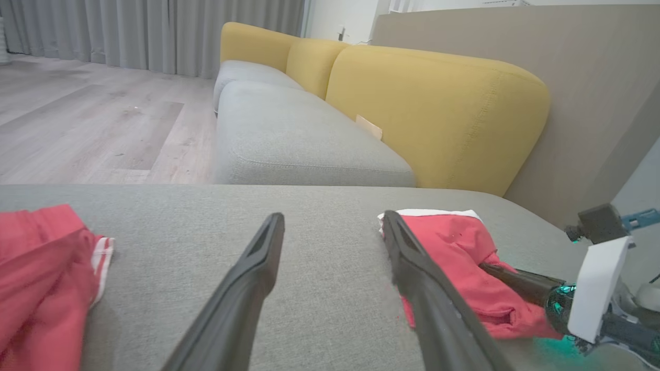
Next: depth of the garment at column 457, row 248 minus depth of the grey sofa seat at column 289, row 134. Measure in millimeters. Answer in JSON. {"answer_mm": -443}
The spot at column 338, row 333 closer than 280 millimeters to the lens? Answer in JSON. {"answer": true}
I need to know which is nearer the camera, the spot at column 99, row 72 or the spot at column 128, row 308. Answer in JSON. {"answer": "spot at column 128, row 308"}
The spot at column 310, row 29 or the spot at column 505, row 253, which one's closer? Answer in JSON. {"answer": "spot at column 505, row 253"}
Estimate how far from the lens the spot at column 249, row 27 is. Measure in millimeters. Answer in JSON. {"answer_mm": 2493}
